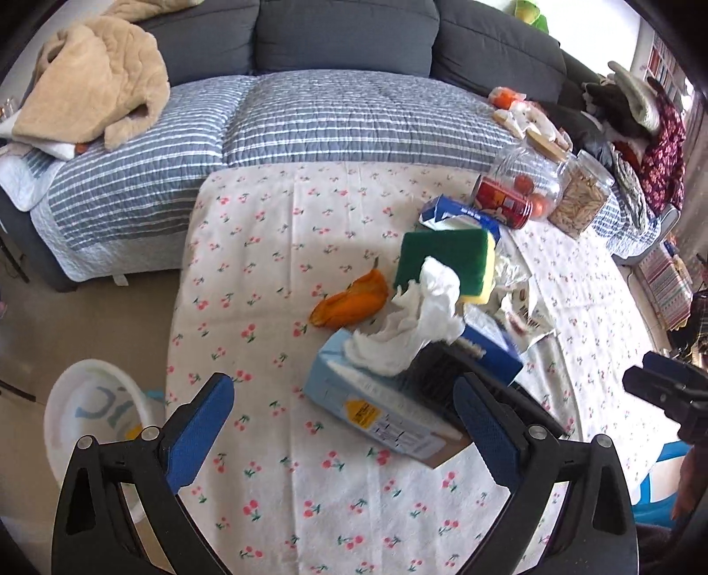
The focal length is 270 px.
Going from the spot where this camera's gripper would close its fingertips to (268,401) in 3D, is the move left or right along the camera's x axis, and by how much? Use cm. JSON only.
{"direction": "left", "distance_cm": 6.3}

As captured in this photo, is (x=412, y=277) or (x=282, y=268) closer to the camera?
(x=412, y=277)

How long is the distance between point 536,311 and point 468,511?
230mm

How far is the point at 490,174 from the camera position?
0.395 metres

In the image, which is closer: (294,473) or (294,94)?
(294,473)

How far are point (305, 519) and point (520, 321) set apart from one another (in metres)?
0.288

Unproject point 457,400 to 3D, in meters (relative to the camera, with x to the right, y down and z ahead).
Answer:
(0.047, 0.044, 0.103)

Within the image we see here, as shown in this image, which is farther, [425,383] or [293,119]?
[293,119]

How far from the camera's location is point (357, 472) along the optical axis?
17.9cm

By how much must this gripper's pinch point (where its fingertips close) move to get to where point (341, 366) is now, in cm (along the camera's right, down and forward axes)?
(-0.3, 0.9, 4.1)

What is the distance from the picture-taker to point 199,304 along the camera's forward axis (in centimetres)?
24.9

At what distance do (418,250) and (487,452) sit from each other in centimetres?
19.9

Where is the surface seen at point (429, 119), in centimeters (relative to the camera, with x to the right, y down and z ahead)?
(15.4, -33.1, 40.6)

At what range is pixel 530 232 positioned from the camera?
1.160 feet

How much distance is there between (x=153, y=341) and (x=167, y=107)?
56.3 centimetres

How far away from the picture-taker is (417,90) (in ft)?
1.732

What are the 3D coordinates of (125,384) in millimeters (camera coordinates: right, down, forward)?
(-226, 88, 201)

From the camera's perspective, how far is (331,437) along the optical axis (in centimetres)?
19.4

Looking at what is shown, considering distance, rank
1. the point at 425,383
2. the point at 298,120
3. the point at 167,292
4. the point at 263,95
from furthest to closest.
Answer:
the point at 167,292 > the point at 263,95 > the point at 298,120 > the point at 425,383

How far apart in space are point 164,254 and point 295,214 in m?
0.376

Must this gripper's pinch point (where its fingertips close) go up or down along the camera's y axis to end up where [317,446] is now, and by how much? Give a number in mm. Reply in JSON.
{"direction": "down", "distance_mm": 80}

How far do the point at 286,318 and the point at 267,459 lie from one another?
0.125m

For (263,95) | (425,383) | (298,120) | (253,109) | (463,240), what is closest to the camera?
(425,383)

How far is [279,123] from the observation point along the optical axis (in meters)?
0.374

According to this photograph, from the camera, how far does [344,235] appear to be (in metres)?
0.305

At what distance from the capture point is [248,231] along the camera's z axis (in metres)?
0.302

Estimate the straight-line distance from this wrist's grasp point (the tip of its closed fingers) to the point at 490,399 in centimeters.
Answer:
7.1
